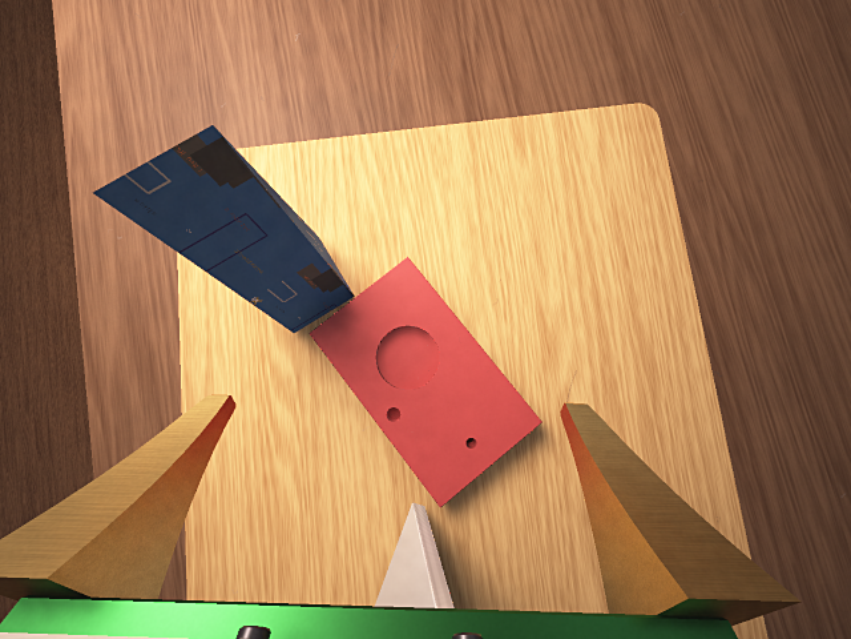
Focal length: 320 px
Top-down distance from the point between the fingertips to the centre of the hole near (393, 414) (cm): 2
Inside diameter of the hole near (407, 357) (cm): 4
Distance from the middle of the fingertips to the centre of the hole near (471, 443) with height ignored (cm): 5
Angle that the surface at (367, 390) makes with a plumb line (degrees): 90
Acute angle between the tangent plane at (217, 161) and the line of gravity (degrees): 25
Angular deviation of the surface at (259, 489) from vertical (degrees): 90
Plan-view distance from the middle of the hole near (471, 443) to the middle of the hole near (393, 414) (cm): 5
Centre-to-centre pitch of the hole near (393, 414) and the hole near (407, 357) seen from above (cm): 3
